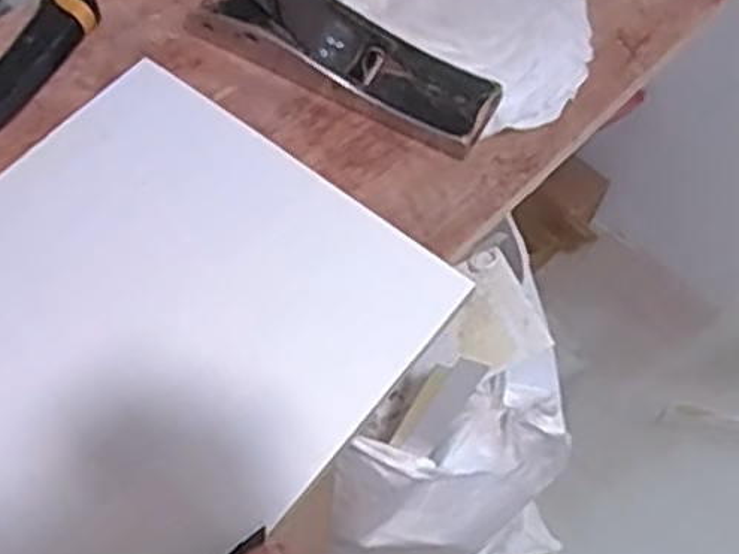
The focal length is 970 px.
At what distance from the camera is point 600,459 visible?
1.406 meters

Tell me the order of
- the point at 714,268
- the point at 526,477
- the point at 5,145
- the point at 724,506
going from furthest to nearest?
the point at 714,268 → the point at 724,506 → the point at 526,477 → the point at 5,145

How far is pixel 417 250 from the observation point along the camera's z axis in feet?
1.766

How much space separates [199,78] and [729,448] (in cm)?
111.8

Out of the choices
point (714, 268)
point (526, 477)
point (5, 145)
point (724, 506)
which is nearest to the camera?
point (5, 145)

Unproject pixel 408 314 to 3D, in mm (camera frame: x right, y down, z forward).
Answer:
(21, 19, 515)

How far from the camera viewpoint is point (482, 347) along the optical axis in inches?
30.98

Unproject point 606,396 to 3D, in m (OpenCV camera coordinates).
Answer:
(0.350, 0.174, 1.447)

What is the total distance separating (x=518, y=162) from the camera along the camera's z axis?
58.6 cm

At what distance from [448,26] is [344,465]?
1.114 feet

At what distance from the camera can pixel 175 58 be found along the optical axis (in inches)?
24.15

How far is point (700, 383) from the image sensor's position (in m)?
1.492

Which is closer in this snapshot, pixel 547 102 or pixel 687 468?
pixel 547 102

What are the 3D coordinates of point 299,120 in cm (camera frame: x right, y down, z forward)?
(-4.4, -9.8, 59.7)

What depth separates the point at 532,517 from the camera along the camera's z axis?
1370 millimetres

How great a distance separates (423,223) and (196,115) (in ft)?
0.486

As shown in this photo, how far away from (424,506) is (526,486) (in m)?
0.097

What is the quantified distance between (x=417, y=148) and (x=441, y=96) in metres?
0.035

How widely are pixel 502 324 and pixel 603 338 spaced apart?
2.527ft

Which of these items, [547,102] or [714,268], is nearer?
[547,102]

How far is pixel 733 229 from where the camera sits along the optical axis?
1533 mm

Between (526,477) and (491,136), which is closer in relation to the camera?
(491,136)

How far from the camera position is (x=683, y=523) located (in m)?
1.387
